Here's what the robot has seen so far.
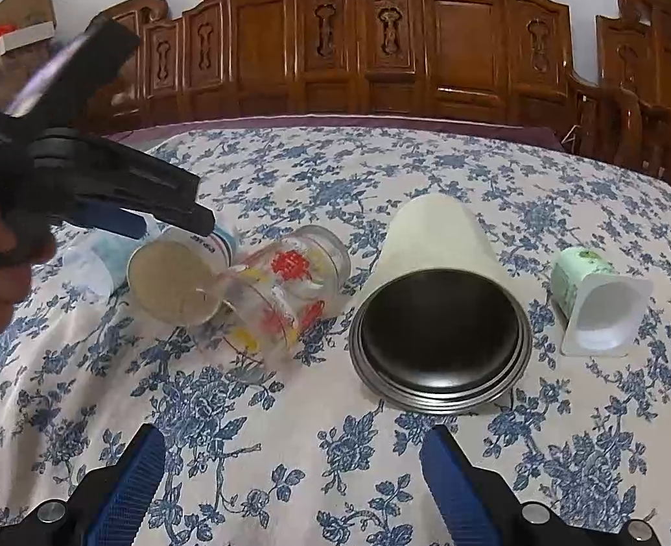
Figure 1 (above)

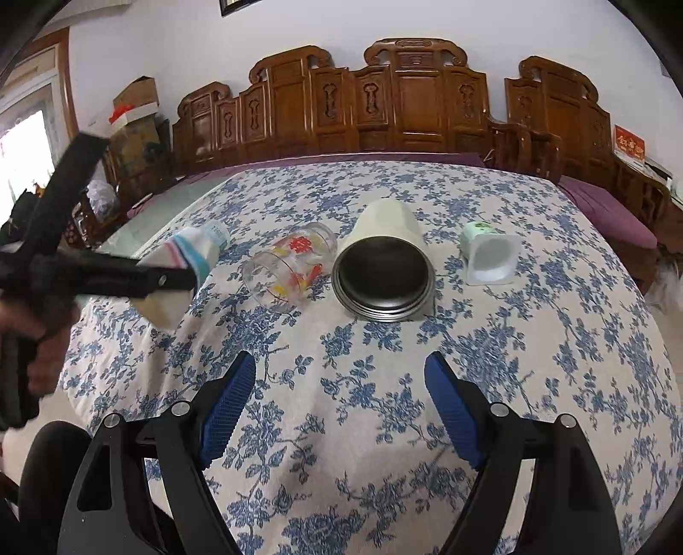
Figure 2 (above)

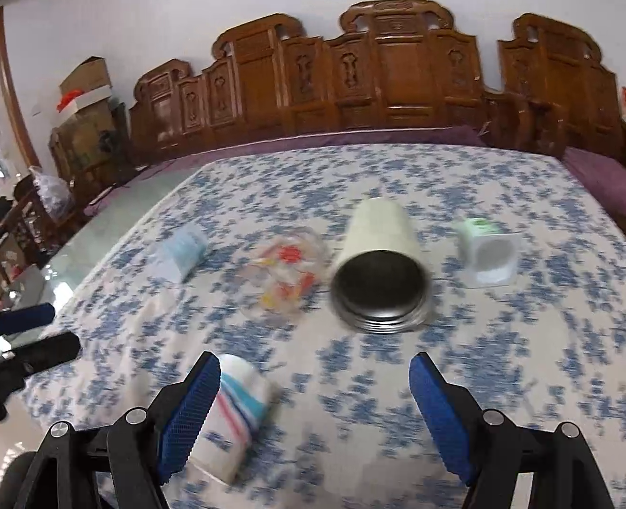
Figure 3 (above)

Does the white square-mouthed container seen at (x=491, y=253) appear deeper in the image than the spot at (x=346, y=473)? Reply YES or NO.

YES

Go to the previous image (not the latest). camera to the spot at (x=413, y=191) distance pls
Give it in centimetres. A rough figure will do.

48

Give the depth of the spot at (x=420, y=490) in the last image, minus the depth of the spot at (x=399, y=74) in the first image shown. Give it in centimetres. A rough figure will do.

-105

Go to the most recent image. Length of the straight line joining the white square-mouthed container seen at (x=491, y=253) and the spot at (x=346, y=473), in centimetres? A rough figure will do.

24

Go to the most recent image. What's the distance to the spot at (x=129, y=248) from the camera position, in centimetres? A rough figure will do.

51

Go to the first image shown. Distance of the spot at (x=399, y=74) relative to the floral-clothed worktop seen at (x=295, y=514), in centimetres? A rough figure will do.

130

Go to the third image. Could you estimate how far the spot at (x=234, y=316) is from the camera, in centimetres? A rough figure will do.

31

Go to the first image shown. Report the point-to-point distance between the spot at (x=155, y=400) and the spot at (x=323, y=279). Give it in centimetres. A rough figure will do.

13

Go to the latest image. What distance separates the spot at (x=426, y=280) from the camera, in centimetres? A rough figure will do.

23

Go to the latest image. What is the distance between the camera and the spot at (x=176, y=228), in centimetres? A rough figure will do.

52

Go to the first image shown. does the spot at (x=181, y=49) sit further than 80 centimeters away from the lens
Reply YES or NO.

YES

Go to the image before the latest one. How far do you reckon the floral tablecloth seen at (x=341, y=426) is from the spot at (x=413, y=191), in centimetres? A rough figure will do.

44

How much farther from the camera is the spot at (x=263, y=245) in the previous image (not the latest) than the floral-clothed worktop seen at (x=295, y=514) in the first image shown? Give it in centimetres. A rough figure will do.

23

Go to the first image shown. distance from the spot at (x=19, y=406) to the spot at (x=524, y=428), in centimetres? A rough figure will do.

34

